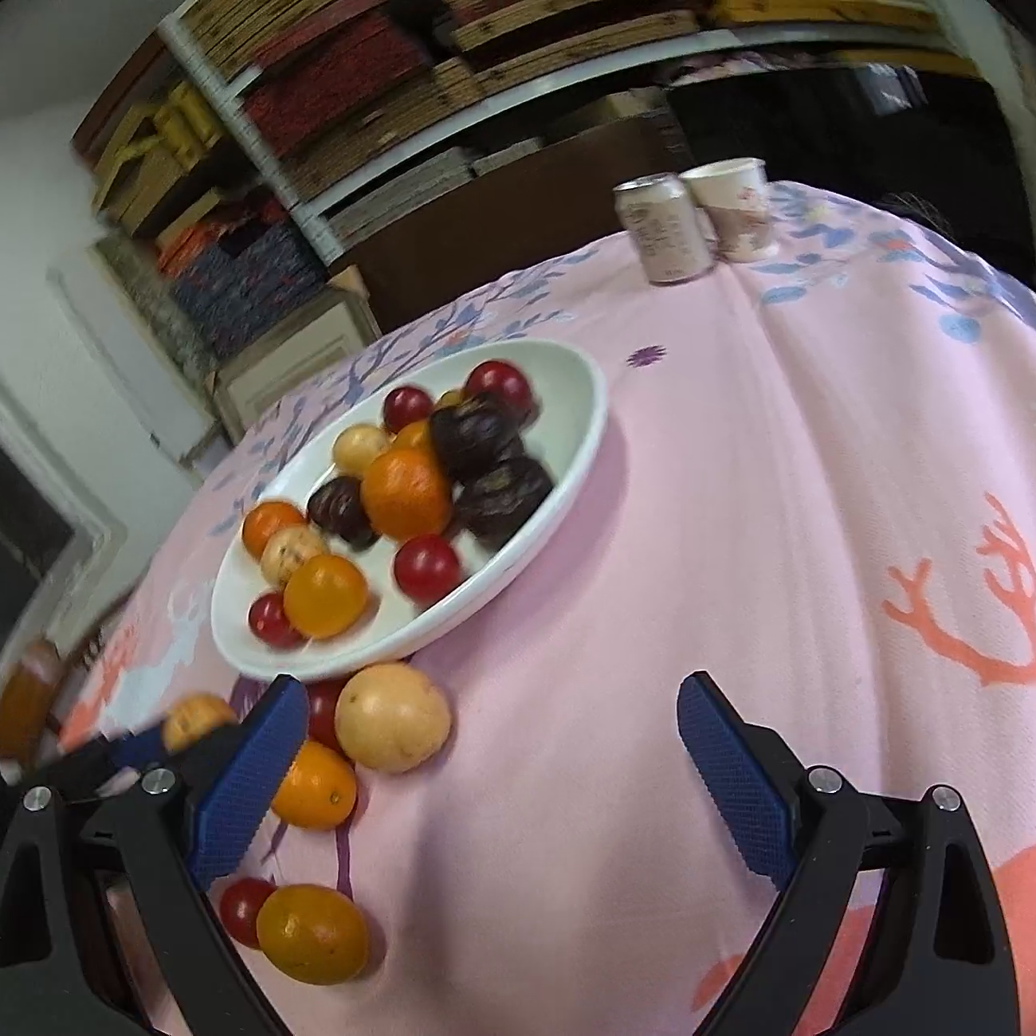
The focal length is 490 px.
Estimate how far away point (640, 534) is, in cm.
19.1
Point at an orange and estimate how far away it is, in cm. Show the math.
Position in the image: (405, 494)
Edge pixels: (361, 502), (449, 485)
Apparent span = sqrt((449 - 361)^2 + (502 - 485)^2) = 90 px
Real span ≈ 4.3 cm
Depth = focal length * real span / apparent span = 490 * 4.3 / 90 = 23.4 cm
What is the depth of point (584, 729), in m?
0.147
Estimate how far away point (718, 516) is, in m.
0.176
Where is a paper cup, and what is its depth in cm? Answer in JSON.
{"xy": [728, 188], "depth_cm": 27.6}
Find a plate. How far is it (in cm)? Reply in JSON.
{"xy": [569, 386], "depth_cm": 24.7}
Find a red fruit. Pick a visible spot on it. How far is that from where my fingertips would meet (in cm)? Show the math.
Where the fingertips would meet: at (499, 678), depth ≈ 12.9 cm
Red fruit: at (427, 566), depth ≈ 19.1 cm
Ahead = object depth - fingertip depth = 19.1 - 12.9 = 6.2 cm
Right of the fingertips ≈ -2.8 cm
Down from the fingertips ≈ -2.8 cm
Distance = sqrt(ahead^2 + right^2 + down^2) = sqrt(6.2^2 + (-2.8)^2 + (-2.8)^2) = 7.4 cm
